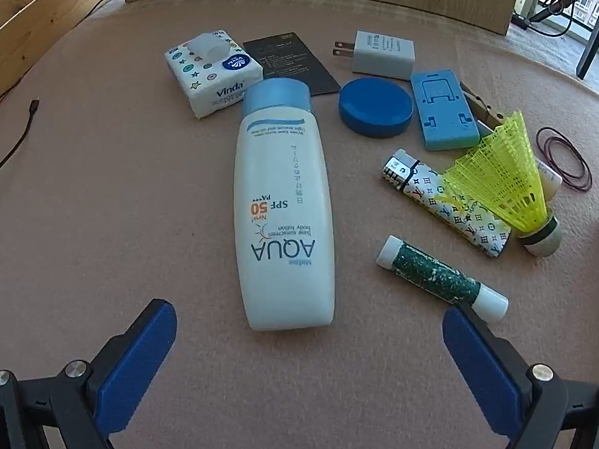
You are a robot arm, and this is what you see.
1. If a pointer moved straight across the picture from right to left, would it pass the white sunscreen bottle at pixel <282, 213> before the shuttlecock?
no
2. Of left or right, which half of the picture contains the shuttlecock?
right
